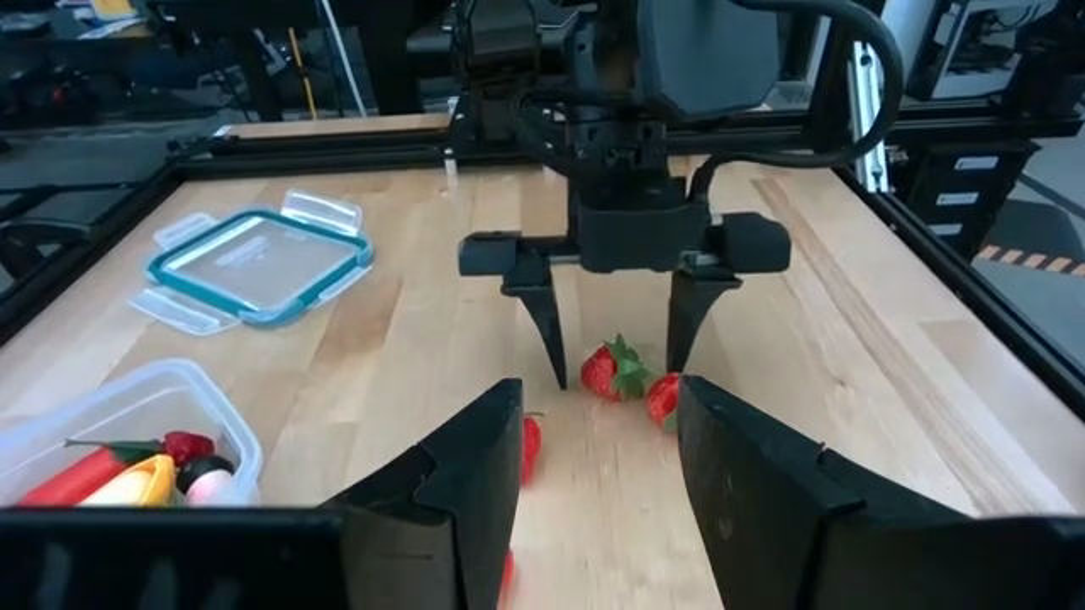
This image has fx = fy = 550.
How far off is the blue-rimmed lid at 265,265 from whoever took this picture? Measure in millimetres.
463 millimetres

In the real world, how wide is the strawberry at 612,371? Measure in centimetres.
3.4 centimetres

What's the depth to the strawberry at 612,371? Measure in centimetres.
32.5 centimetres

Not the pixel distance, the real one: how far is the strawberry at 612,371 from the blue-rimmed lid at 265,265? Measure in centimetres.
31.9 centimetres

